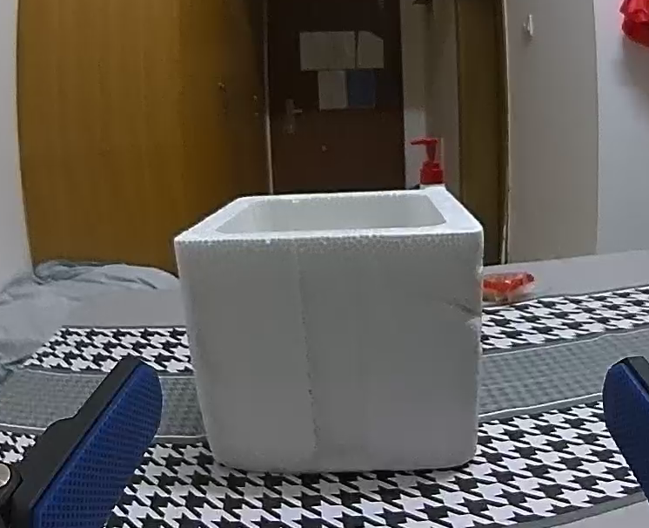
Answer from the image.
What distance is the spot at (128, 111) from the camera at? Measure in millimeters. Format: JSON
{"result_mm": 1516}

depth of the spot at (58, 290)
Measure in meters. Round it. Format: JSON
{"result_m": 1.47}

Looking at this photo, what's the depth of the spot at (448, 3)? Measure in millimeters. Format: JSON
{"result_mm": 2960}

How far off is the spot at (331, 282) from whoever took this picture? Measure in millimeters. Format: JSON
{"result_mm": 298}

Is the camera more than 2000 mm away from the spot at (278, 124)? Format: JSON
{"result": true}

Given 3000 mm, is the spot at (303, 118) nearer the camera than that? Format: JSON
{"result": false}

